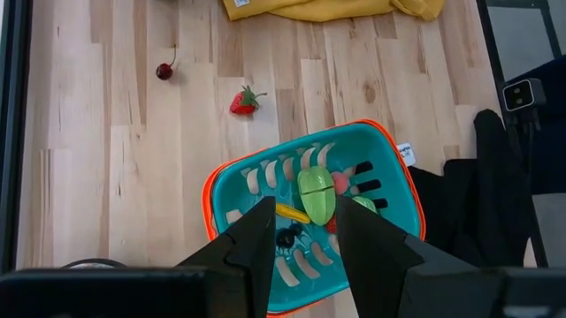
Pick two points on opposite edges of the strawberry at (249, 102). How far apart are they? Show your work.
Physical size ~ 3.3 cm
Edge pixels: (236, 94), (257, 108)
Apparent size = sqrt((257 - 236)**2 + (108 - 94)**2) = 25 px
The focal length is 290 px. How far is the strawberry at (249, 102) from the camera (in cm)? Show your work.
Distance from the camera = focal length * physical size / apparent size = 290 * 3.3 / 25 = 38.3 cm
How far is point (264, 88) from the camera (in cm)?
42.5
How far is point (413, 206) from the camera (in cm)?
33.6
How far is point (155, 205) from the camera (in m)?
0.365
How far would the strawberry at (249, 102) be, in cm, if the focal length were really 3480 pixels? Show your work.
Distance from the camera = focal length * physical size / apparent size = 3480 * 3.3 / 25 = 459.4 cm
